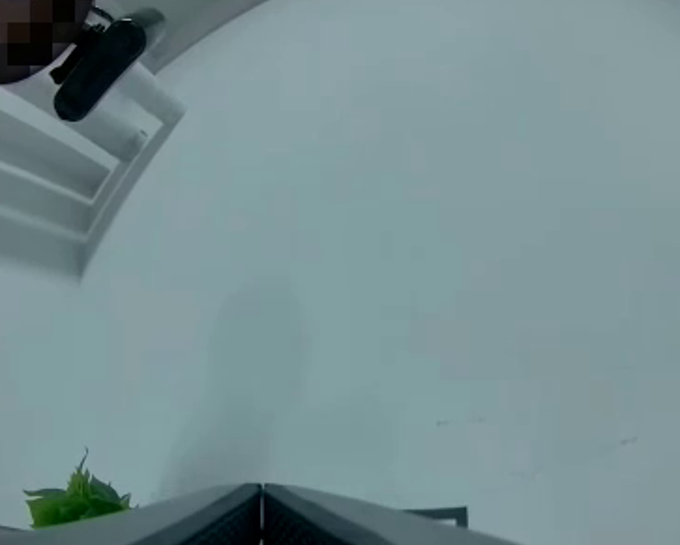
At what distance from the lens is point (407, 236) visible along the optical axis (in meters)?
0.44

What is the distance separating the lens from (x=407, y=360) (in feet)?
1.25

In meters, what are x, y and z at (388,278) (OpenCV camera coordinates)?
(0.071, 0.007, 0.428)

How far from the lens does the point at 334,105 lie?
1.915 ft

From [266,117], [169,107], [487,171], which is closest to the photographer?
[487,171]

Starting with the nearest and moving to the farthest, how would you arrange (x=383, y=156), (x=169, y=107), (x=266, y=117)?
(x=383, y=156) → (x=266, y=117) → (x=169, y=107)

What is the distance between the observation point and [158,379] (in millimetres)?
477

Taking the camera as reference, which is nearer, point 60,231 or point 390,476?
point 390,476

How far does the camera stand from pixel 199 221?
1.922 feet

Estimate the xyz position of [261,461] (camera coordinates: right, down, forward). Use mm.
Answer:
(-113, 300, 368)

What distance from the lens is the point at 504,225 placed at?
1.348 feet

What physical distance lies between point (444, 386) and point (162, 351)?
537mm

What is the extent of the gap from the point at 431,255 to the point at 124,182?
3.121 ft

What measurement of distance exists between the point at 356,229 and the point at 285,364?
0.798 ft

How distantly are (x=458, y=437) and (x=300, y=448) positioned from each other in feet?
0.73

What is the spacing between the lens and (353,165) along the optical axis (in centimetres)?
51.5

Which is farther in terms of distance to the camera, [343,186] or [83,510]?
[343,186]

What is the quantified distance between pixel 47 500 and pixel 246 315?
43.9cm

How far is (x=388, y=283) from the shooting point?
0.42 metres

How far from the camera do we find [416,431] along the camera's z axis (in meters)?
0.34

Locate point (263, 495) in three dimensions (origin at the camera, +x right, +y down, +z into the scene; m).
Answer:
(-0.024, 0.080, 0.079)

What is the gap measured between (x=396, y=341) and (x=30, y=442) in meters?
0.97
